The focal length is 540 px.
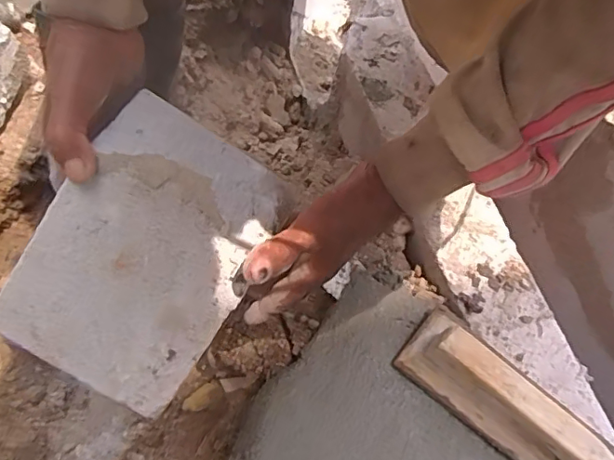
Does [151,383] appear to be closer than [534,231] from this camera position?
Yes

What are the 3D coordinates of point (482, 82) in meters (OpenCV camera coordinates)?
(0.114, -0.096, 0.360)

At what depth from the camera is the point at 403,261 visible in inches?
25.11

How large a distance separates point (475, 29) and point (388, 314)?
0.315 meters

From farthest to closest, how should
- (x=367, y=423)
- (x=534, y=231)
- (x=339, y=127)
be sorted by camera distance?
(x=534, y=231) → (x=339, y=127) → (x=367, y=423)

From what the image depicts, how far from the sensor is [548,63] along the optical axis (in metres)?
0.335

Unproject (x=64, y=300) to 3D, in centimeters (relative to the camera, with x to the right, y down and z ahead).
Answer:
(-16.7, 4.9, 36.3)

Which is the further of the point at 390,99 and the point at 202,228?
the point at 390,99

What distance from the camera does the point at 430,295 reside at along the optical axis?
0.619 metres

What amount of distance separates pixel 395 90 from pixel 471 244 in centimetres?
22.6

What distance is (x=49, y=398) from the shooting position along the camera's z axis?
0.656 meters

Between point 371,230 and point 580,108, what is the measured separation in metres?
0.153

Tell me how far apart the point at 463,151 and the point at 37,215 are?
1.856ft

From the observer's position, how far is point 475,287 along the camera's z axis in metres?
0.596

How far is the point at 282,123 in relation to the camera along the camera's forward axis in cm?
91.7

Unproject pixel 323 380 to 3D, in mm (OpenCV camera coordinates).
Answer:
(16, 151, 532)

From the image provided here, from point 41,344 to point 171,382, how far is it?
0.308 feet

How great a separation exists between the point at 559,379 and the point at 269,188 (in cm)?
37.9

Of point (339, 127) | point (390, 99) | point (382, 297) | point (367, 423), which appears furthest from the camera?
point (339, 127)

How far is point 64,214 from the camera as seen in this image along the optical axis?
35.5 centimetres

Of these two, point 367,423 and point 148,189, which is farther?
point 367,423

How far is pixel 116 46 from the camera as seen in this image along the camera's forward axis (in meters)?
0.380

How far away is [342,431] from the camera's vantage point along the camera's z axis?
1.674 ft
